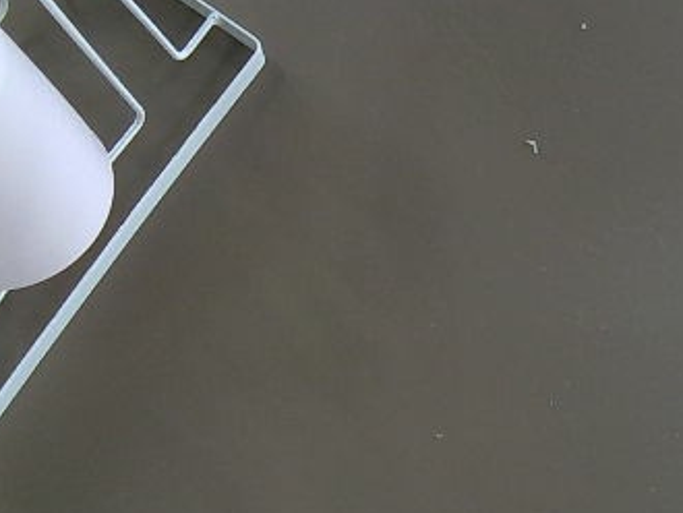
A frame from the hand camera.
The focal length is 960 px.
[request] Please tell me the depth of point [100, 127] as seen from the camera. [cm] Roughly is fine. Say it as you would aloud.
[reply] Forty-four centimetres
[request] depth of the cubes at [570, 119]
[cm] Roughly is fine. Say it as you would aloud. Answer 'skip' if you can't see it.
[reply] skip
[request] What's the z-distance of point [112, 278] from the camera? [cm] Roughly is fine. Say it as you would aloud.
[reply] Forty-three centimetres
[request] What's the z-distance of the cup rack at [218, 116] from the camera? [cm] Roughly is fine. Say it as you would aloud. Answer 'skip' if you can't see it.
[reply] Forty-four centimetres
